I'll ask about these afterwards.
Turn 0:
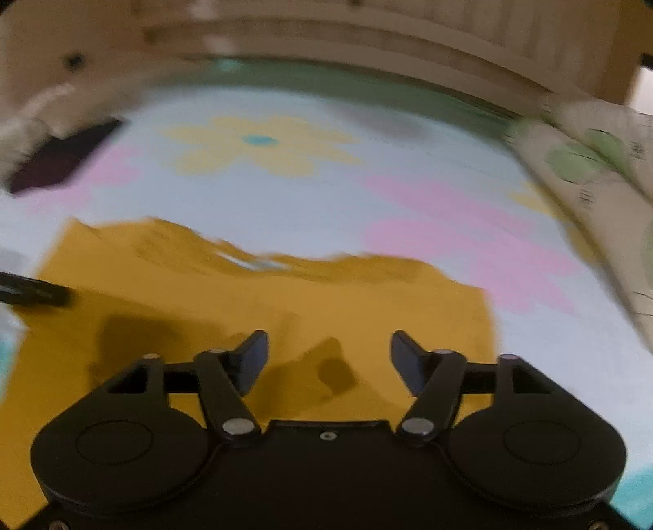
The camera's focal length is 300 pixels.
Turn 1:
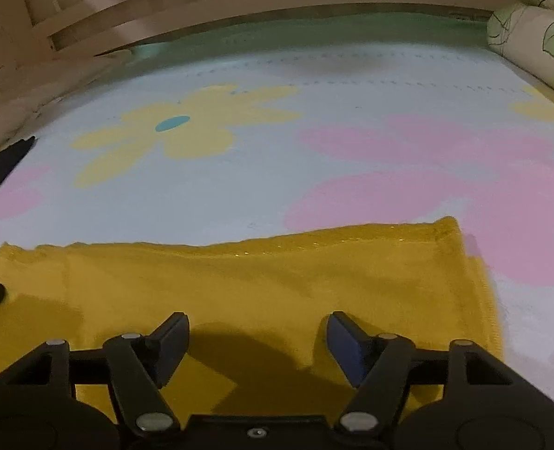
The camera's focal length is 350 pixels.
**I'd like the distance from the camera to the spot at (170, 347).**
113mm

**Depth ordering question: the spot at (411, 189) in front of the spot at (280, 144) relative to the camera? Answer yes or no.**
yes

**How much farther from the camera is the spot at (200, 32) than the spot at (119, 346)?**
794mm

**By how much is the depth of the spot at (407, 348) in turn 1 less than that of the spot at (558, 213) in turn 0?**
338mm

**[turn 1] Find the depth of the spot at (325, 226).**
224mm

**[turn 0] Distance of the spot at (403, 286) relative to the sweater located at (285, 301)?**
99mm

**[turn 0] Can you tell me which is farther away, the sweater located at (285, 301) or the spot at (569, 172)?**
the spot at (569, 172)

